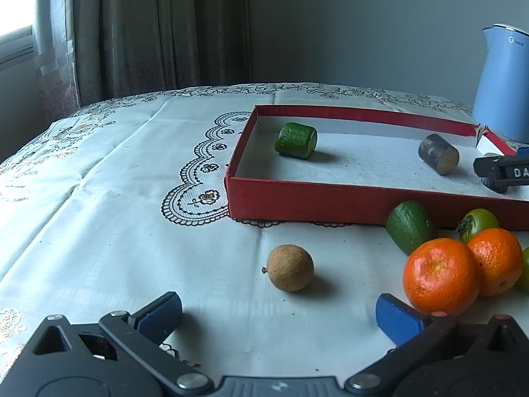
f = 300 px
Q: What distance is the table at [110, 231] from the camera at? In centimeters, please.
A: 20.0 centimeters.
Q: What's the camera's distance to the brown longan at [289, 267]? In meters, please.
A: 0.151 meters.
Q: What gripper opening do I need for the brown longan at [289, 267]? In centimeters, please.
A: 2.5 centimeters.
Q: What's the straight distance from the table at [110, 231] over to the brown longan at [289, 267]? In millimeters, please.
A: 144 millimeters.
